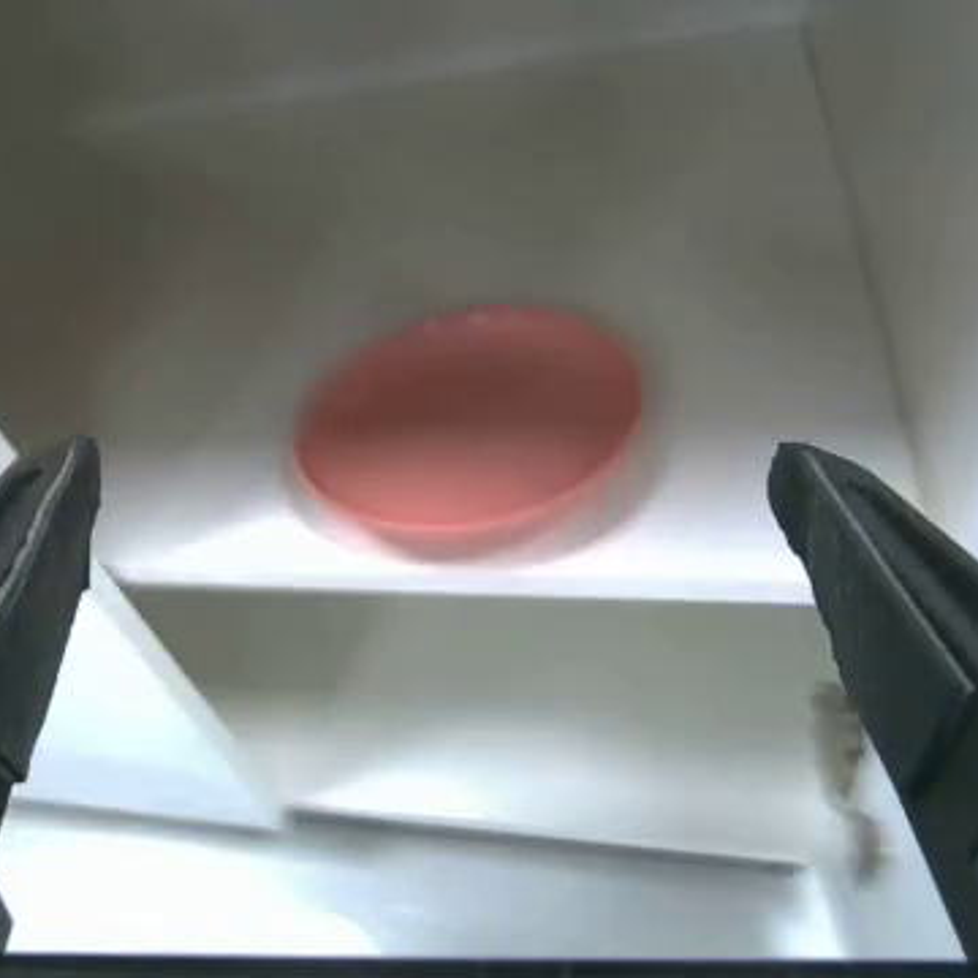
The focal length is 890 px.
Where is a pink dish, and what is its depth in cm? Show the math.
Position in the image: (468, 422)
Edges: (294, 431), (639, 431)
Size in the image = 639 - 294 = 345 px
Real size: about 17.2 cm
Depth = focal length * real size / size in the image = 890 * 17.2 / 345 = 44.4 cm
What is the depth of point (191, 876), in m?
0.752
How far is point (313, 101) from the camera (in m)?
0.756
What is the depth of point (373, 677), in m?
0.686
